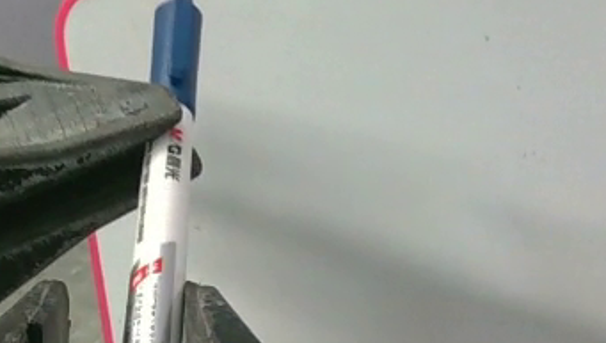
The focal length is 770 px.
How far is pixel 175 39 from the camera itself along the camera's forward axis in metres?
0.183

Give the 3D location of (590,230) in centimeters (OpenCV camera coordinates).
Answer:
(9.9, 2.1, 29.5)

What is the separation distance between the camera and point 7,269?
0.550 ft

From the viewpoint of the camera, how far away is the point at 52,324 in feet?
0.401

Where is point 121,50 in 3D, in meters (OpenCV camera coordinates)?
(-0.087, -0.058, 0.363)

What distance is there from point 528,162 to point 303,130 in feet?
0.291

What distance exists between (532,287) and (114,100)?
0.196 m

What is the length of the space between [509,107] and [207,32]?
0.429ft

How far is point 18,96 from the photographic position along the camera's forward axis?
16.6cm

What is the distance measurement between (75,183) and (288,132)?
0.175m

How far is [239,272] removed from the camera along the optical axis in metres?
0.355

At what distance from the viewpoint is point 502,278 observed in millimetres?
309

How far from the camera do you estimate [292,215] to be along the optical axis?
13.41 inches

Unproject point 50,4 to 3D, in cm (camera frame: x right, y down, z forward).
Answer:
(-25.7, -17.1, 75.9)

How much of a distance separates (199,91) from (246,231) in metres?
0.067

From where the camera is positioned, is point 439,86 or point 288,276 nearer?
point 439,86

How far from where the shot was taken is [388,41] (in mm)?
314

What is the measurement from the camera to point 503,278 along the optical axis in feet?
1.014

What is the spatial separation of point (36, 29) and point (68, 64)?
41.1cm
